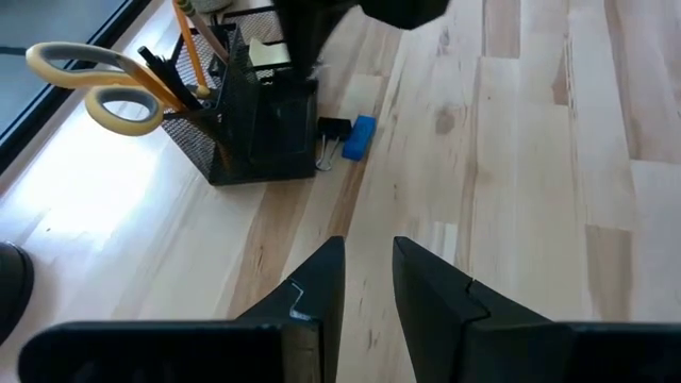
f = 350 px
**With the camera looking straight north, which compass direction, west or east, leads from the tiny blue block near (355, 147) toward the yellow-handled scissors near (131, 85)?
[A] east
[B] west**
[B]

**If this photo were flipped vertically, which side of the yellow-handled scissors near (131, 85) would the tiny blue block near (355, 147) appear on, left or right?
[A] right
[B] left**
[A]

